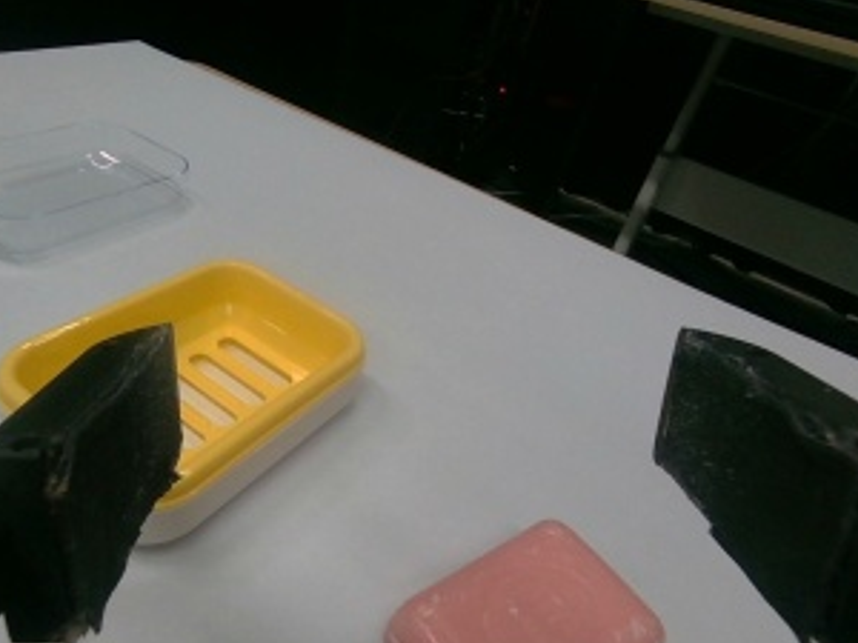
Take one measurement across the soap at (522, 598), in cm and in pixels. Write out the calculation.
True span ≈ 7.5 cm
Edge pixels: (410, 598), (639, 598)
Span in pixels = 639 − 410 = 229 px
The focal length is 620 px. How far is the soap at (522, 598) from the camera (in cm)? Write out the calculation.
Distance = focal length × true span ÷ span in pixels = 620 × 7.5 ÷ 229 = 20.3 cm
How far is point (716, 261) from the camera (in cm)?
179.2
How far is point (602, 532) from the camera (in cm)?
25.7
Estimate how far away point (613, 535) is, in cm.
25.6
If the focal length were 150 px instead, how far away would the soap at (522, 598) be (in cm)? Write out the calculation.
Distance = focal length × true span ÷ span in pixels = 150 × 7.5 ÷ 229 = 4.9 cm
